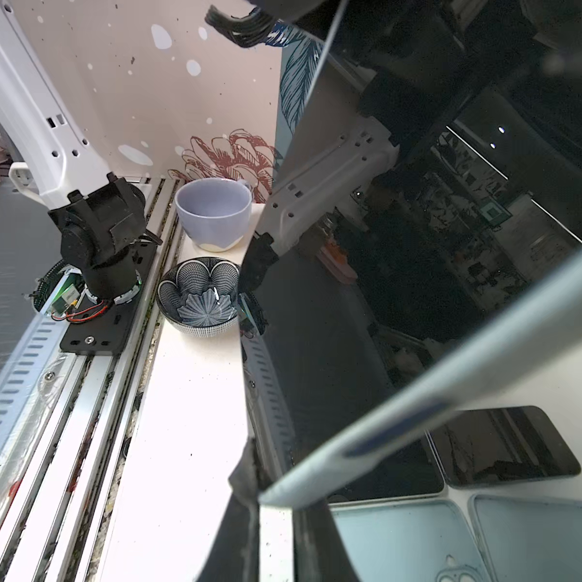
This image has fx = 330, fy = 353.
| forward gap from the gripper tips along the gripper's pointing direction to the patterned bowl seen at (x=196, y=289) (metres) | 0.334 |
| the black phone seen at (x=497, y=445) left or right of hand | right |
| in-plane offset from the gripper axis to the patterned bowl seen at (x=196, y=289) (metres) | left 0.105 and down 0.117 |
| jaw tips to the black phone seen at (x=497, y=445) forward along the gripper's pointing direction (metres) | 0.175 |
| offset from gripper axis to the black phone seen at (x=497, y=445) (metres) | right 0.236 and down 0.211 |
